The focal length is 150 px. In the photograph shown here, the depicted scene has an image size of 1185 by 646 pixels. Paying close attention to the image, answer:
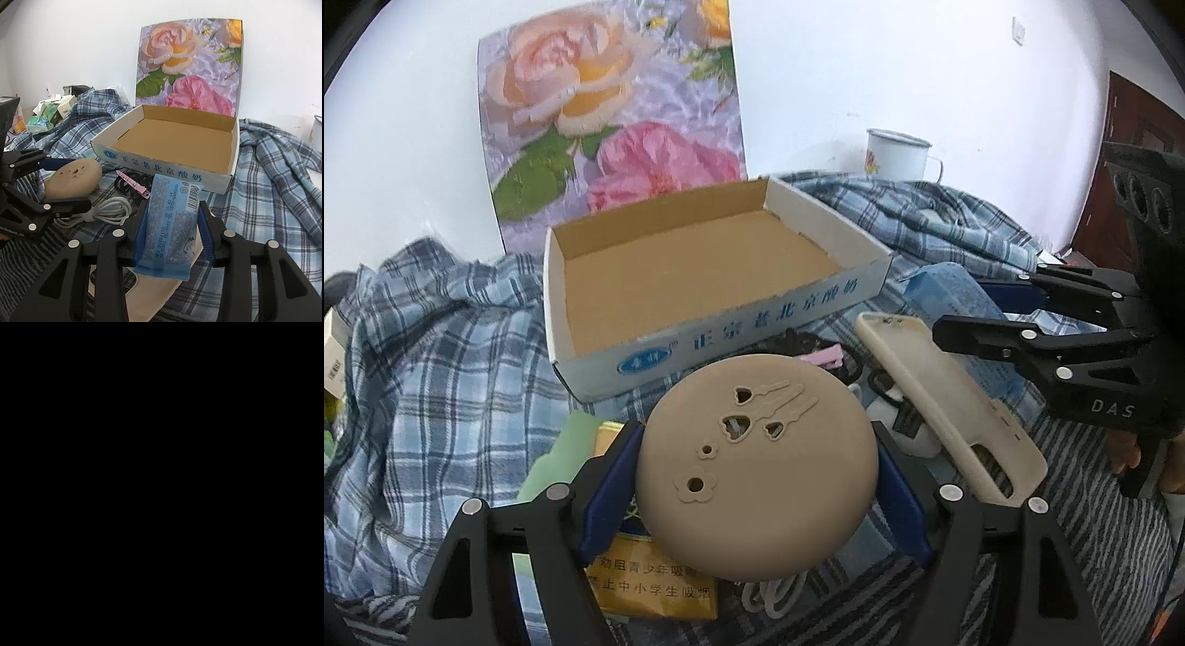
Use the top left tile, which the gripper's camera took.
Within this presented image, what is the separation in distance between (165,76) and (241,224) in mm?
383

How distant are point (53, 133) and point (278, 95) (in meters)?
0.624

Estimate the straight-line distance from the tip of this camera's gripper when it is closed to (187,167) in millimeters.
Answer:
69

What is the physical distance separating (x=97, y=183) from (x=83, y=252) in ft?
0.313

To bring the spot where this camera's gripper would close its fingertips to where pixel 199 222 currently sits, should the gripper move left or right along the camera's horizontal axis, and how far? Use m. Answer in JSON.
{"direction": "right", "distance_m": 0.017}

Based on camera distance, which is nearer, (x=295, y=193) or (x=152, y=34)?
(x=295, y=193)

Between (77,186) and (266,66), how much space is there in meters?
0.464

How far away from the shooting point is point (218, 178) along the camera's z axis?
174 millimetres

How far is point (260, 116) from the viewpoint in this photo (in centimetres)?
35.3

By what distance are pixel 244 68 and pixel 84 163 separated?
41.5 cm

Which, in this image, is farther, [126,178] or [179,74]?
[179,74]

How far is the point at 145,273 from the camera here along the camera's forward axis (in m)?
0.087

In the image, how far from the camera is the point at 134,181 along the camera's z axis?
20.1cm

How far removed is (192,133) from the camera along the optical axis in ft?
1.036

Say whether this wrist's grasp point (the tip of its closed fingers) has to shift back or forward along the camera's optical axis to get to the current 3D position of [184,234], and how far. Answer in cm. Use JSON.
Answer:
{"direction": "back", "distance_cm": 2.9}

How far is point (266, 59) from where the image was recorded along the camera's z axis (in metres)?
0.253

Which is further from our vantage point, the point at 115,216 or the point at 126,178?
the point at 126,178

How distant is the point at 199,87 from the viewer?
335 millimetres

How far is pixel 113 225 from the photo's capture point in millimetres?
166

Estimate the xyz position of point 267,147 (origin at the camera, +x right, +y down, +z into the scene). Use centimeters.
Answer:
(18.4, -2.5, 21.8)

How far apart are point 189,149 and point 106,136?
0.533 ft

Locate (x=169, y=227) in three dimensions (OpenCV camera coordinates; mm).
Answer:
(6, 46, 100)

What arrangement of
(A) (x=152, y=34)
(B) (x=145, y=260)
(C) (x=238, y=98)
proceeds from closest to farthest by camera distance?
(B) (x=145, y=260) → (C) (x=238, y=98) → (A) (x=152, y=34)

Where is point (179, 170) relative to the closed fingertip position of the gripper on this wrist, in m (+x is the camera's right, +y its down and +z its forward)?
(0.014, -0.028, 0.066)

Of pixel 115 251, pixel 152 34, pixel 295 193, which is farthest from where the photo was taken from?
pixel 152 34

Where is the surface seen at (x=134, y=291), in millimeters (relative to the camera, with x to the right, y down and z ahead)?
(-25, 111, 93)

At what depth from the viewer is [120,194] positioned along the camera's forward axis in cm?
20.7
